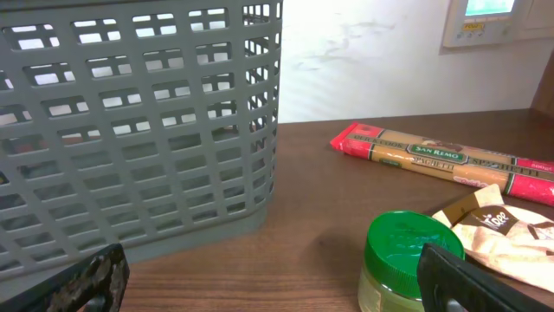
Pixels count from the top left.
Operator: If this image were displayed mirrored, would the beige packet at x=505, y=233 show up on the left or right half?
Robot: Left.
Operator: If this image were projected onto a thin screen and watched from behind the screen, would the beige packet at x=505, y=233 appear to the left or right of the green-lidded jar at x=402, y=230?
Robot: Left.
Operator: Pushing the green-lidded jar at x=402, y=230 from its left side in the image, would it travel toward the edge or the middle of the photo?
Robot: The edge.
